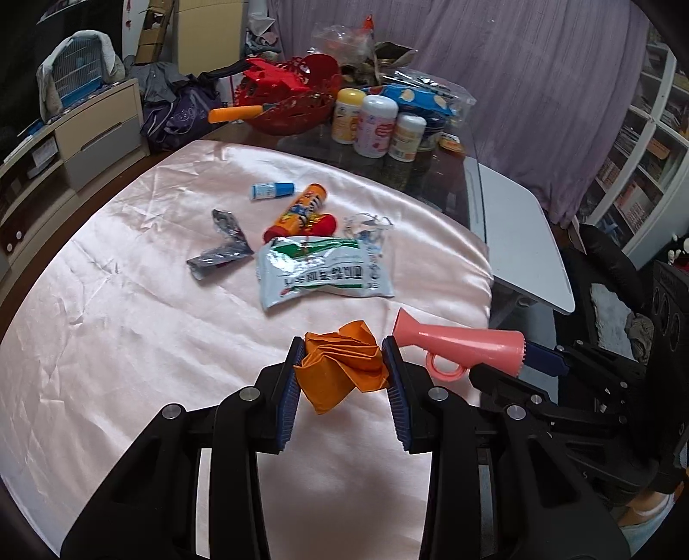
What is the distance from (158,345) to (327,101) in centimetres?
43.1

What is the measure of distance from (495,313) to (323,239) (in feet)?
1.854

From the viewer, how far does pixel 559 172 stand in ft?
3.910

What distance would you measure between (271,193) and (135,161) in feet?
4.412

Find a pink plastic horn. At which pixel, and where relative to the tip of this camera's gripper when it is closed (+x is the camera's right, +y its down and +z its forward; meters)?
[460, 343], offset (0.073, 0.006, 0.021)

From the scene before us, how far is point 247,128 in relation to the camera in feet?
1.450

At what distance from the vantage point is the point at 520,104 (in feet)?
3.411

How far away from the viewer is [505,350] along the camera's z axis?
14.1cm

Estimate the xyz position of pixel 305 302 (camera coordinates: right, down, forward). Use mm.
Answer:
(-35, 22, 232)

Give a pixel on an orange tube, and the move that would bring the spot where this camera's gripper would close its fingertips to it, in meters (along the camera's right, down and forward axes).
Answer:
[297, 211], offset (-0.049, -0.103, 0.133)

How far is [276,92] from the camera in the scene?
38.0cm

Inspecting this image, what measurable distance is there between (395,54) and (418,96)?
0.244 meters

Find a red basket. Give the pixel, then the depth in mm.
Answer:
(293, 108), 357 mm

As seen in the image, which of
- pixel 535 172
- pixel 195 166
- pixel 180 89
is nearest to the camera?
pixel 195 166

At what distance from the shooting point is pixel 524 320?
76.0 cm

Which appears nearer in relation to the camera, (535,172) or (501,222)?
(501,222)

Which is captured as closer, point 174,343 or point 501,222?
point 174,343

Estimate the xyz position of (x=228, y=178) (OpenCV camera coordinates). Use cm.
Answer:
(-16.1, -13.6, 32.2)

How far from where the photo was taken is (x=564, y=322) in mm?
716

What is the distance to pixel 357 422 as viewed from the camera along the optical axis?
0.176 m

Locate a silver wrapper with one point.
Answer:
[219, 254]

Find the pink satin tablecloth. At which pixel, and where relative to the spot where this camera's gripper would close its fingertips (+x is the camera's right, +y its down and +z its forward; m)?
[129, 336], offset (-0.195, 0.019, 0.046)

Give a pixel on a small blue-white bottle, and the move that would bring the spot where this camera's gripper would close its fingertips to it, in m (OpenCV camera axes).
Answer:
(272, 190), offset (-0.088, -0.141, 0.172)
